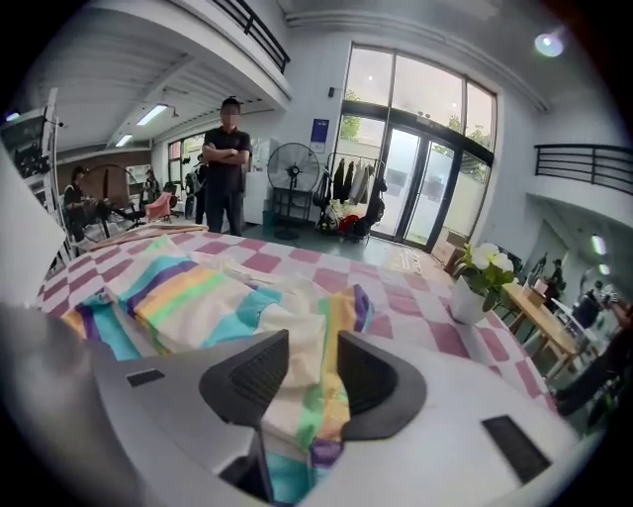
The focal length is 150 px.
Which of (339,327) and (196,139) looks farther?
(196,139)

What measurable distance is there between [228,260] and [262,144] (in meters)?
3.08

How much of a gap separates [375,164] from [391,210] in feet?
3.33

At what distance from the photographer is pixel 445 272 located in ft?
6.98

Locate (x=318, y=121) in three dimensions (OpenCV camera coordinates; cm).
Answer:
(13.6, -258.0, 221.8)

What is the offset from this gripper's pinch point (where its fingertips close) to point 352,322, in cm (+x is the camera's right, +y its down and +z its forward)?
(5.0, 1.5, 4.2)

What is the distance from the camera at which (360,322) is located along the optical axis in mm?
148

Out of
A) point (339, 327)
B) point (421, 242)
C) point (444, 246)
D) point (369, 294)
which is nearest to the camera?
point (339, 327)

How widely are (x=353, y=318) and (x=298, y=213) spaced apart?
302.5 centimetres

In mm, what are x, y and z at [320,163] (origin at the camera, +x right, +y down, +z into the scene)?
(175, -1803, 2559)

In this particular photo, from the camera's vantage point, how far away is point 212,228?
1256mm

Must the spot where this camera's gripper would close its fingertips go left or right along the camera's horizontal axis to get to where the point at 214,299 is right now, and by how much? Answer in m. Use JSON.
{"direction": "left", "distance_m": 0.105}

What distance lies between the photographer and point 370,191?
261.1cm

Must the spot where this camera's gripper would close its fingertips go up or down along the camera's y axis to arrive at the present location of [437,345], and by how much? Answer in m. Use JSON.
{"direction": "down", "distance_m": 0.073}

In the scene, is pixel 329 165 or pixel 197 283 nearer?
pixel 197 283

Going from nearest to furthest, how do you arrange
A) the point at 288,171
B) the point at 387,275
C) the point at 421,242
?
the point at 387,275, the point at 288,171, the point at 421,242

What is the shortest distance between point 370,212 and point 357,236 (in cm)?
52.2

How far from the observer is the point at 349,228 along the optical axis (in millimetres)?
2797

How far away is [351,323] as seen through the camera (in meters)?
0.15

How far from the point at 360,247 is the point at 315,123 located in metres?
2.50

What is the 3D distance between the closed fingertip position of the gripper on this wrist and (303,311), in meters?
0.08

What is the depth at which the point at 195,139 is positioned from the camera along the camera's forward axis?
3002 millimetres

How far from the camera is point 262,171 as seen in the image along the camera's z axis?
2.50m

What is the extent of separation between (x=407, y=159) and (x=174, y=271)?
144.57 inches

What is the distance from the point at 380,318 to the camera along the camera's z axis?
20.2cm

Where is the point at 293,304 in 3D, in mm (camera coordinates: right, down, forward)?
(-25, 63, 197)

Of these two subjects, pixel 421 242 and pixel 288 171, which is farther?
pixel 421 242
